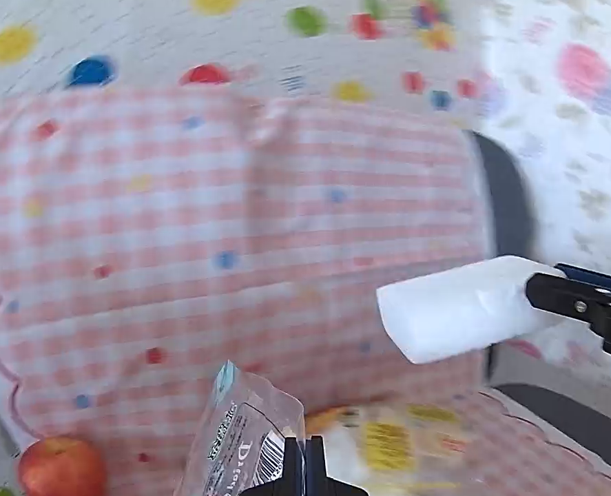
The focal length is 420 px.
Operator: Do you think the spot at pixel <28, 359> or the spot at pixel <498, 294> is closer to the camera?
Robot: Closer: the spot at pixel <498, 294>
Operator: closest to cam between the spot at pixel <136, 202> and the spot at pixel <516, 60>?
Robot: The spot at pixel <136, 202>.
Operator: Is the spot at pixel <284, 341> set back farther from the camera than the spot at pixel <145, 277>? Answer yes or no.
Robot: Yes.
